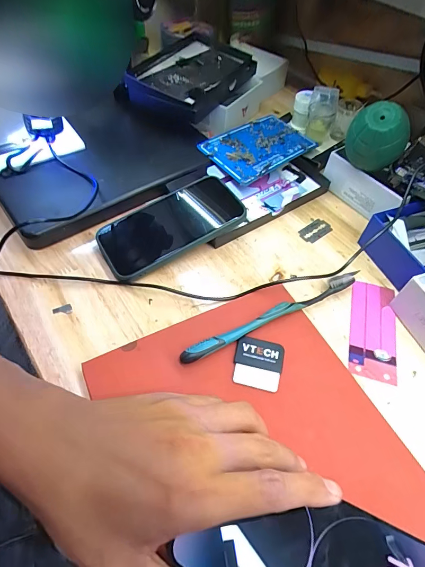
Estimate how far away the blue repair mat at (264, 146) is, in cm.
45.4
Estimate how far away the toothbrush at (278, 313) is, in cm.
30.9
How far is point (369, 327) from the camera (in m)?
0.318
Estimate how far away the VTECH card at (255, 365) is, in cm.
28.5
